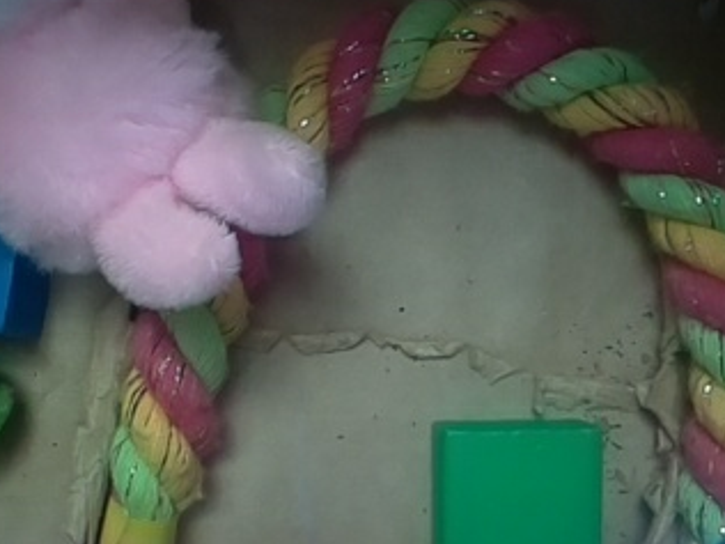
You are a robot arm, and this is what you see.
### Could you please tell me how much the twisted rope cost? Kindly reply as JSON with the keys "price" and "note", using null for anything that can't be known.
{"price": null, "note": "I'm sorry, but the price of the rope can't be told from the photo."}

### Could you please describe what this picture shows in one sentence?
The picture shows a fluffy pink plush toy, a twisted multicoloured rope curved into an arch, a green block and parts of a blue and a green object at the left edge, all on a worn brown cardboard-like surface.

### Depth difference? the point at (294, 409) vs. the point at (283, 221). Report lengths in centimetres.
3.7

